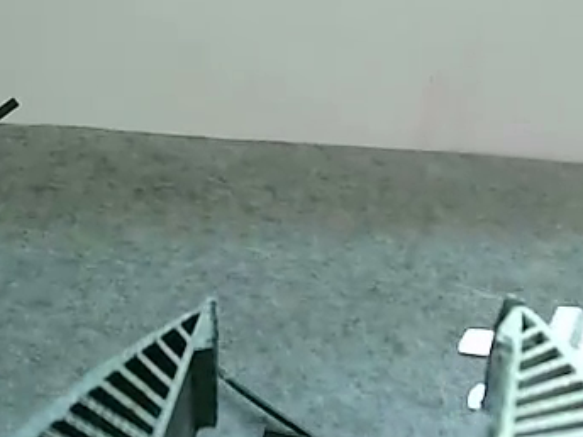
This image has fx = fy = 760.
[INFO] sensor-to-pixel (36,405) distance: 29.7 cm.
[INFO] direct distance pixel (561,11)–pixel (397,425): 39.0 cm.
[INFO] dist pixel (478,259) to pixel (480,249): 1.3 cm.
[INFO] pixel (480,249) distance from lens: 50.4 cm.
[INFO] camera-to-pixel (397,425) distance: 35.2 cm.
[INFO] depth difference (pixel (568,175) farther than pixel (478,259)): 16.0 cm.
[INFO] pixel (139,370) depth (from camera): 10.5 cm.
